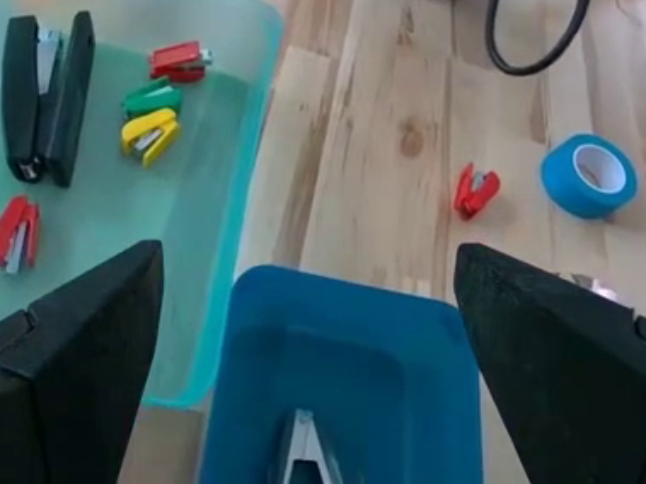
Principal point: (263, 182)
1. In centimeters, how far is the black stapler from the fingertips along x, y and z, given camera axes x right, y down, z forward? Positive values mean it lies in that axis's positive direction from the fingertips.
(-15.2, -9.0, 25.0)
